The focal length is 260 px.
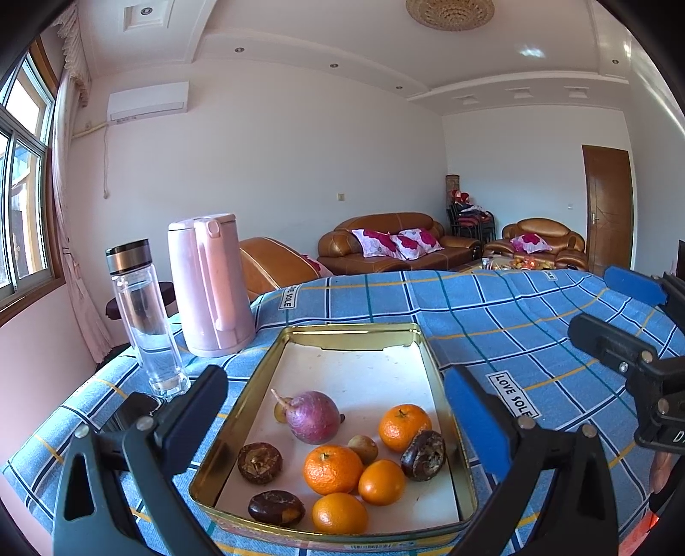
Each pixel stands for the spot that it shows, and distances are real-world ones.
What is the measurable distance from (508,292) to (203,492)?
589 mm

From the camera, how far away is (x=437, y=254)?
279.2 cm

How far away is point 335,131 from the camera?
8.920ft

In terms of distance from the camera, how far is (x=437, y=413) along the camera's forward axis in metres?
0.235

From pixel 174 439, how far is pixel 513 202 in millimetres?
4622

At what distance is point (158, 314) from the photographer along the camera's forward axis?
0.281m

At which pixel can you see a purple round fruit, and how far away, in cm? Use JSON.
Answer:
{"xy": [313, 417], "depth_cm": 20.5}

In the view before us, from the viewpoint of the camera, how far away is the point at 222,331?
1.180ft

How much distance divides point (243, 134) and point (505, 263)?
2760 mm

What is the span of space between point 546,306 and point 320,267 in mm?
1878

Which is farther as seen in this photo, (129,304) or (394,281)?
(394,281)

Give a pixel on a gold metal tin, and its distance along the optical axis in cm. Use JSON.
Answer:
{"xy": [253, 391], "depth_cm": 25.7}

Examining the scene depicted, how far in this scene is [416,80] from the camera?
270.0cm

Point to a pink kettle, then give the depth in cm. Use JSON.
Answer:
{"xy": [210, 284], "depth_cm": 35.4}

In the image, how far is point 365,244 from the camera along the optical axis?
2.595 meters

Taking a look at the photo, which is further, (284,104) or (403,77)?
(403,77)

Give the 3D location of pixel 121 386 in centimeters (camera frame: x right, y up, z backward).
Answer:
(-31.5, -14.0, -27.2)

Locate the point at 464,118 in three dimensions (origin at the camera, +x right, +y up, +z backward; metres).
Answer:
(2.308, 3.092, -3.474)

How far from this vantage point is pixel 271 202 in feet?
8.192

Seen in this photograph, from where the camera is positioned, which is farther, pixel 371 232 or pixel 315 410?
pixel 371 232

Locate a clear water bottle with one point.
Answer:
(143,316)
